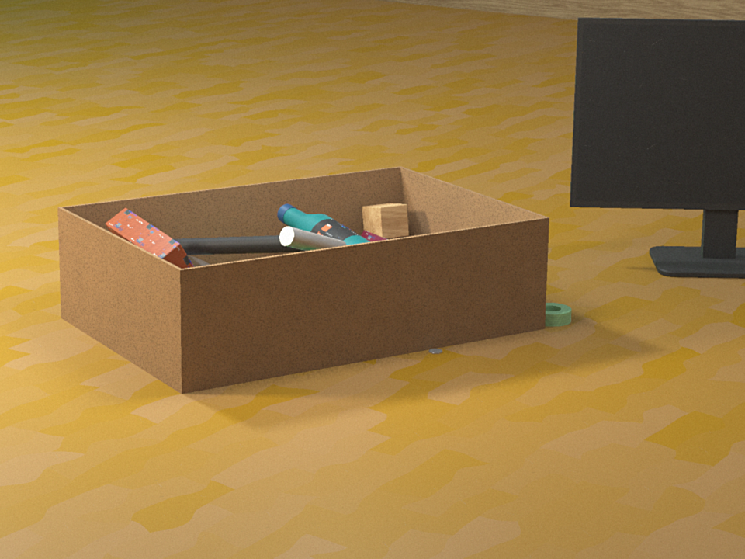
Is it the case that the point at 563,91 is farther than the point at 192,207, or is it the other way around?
the point at 563,91

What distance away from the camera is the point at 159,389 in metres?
2.562

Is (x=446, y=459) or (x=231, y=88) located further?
(x=231, y=88)

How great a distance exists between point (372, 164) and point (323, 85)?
0.939 m

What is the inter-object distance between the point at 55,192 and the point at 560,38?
7.904 ft

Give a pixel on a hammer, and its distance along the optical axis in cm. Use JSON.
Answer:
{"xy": [260, 244], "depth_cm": 275.3}

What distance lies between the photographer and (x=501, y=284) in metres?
2.790

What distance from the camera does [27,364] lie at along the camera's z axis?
2.656 m

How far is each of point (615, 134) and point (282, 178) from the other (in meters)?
0.868

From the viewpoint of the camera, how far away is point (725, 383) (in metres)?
2.620

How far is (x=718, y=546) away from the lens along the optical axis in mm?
2086

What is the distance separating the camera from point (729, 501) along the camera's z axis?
2211mm

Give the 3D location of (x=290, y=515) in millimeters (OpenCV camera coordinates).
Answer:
(-91, 264, 2150)

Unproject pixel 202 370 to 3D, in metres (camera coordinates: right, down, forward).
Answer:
(-0.226, 0.121, 2.554)

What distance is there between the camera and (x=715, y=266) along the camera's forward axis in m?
3.174

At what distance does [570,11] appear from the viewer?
6.095 m

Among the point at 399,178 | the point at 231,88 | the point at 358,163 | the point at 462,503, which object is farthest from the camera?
the point at 231,88

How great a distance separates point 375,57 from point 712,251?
2.220 metres
